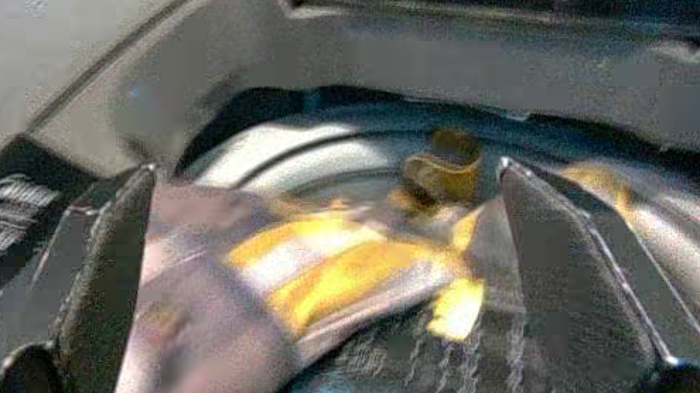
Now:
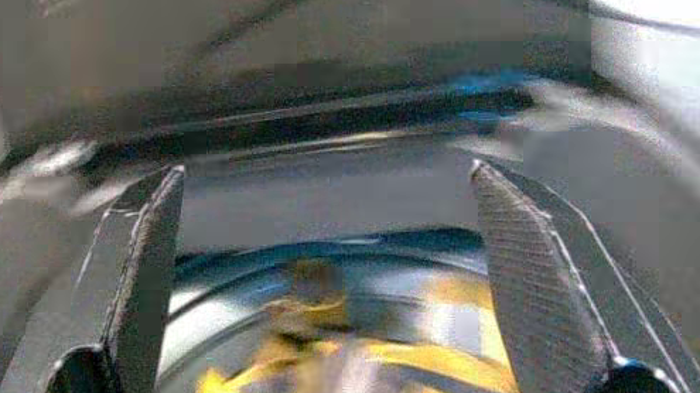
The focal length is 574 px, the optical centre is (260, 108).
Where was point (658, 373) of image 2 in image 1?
on the gripper
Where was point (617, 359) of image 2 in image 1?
on the gripper
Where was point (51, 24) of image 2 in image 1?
out of view
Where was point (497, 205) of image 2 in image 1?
on the gripper
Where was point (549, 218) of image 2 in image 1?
on the gripper
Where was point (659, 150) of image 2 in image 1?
out of view
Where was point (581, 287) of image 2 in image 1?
on the gripper
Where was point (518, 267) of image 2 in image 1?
on the gripper
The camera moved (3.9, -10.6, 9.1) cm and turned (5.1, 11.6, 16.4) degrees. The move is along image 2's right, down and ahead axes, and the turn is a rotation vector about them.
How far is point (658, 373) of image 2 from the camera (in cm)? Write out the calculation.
In image 1: it moves with the camera, so can't triangulate
Depth ≈ 6.3 cm
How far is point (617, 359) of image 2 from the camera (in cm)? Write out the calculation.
In image 1: it moves with the camera, so can't triangulate
Depth ≈ 6.6 cm
